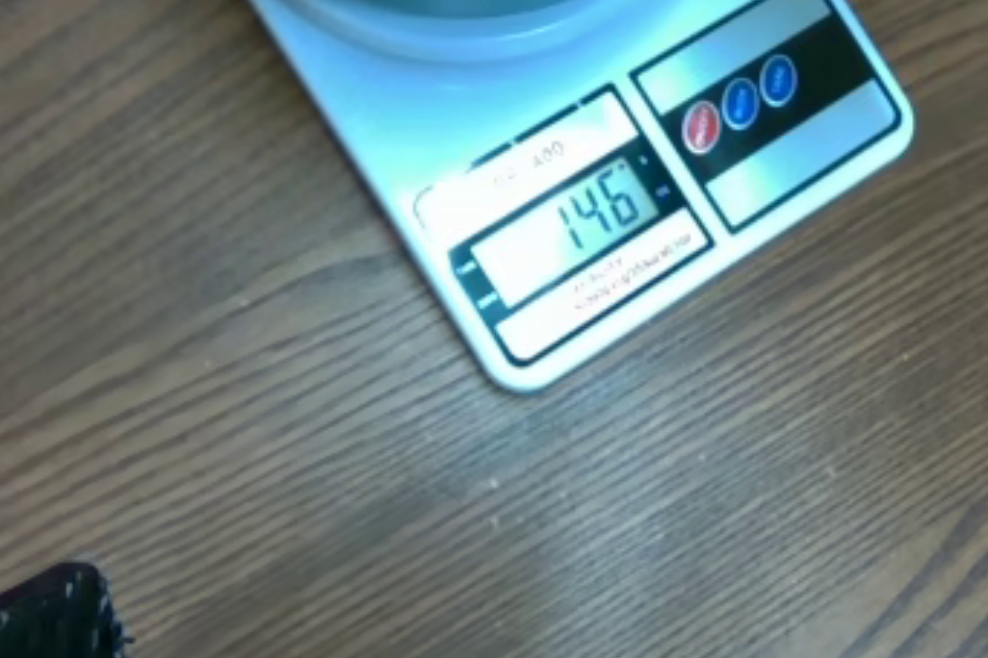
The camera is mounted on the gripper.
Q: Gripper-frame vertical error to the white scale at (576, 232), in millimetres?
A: You'd move 30 millimeters down.
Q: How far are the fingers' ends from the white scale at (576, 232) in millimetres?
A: Close to 175 millimeters.
